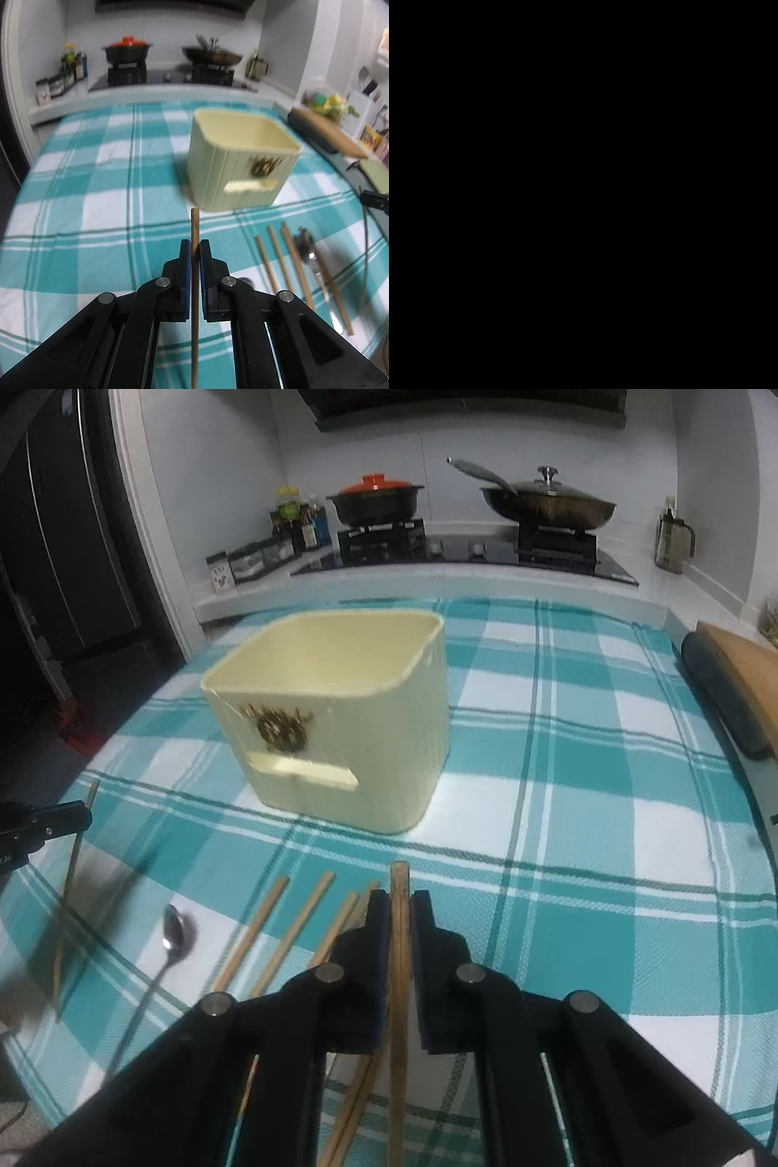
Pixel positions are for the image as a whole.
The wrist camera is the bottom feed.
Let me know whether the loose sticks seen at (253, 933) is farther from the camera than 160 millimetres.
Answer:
Yes
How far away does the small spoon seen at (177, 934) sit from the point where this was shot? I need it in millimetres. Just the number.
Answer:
212
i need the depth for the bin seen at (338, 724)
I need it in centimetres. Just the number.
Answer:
20.7
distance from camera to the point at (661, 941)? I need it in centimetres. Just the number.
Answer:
17.5
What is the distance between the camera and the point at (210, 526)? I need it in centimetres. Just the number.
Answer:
72.1
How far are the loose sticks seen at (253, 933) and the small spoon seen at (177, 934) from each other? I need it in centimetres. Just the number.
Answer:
5.9
